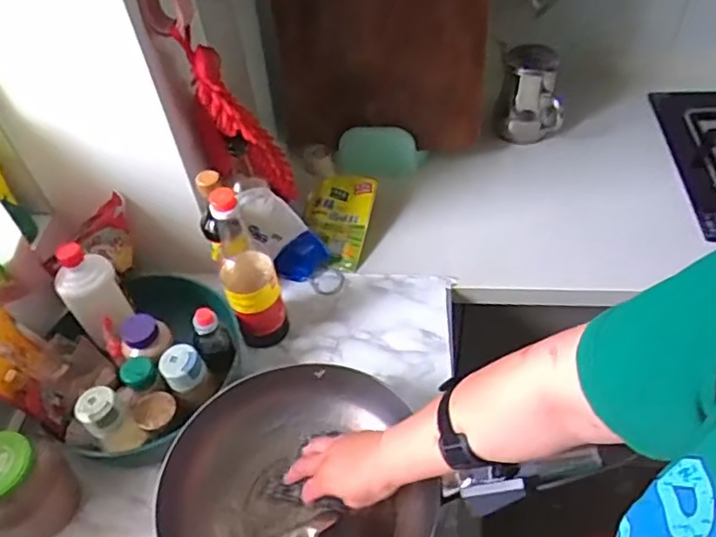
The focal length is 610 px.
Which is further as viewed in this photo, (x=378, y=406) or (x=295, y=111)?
(x=295, y=111)

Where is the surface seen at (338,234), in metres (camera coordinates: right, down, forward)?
(-0.034, -0.059, 1.058)

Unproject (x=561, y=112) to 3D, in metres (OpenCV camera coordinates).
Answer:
(0.380, -0.292, 1.146)

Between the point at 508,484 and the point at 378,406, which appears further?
the point at 378,406

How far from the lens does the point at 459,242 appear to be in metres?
1.056

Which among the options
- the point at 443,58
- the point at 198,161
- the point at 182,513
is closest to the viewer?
the point at 182,513

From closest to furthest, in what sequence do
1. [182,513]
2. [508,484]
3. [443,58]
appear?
[508,484], [182,513], [443,58]

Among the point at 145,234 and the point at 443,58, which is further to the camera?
the point at 443,58

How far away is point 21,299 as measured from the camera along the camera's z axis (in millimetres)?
821

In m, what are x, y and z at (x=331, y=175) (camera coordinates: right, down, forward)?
(-0.047, -0.163, 1.074)

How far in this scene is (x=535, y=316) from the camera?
1028 mm

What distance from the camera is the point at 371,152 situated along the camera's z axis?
1.154 metres

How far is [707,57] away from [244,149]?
100.7cm

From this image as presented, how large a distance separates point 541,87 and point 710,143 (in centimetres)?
33.6

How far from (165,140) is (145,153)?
0.044 m

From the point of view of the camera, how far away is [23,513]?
0.715 meters

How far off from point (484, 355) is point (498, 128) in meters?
0.493

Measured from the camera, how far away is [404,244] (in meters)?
1.038

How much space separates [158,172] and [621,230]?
2.531 feet

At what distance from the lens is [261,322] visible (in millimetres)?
909

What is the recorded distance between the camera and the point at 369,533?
793 mm

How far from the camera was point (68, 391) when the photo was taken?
2.656 ft

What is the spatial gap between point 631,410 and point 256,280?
22.22 inches
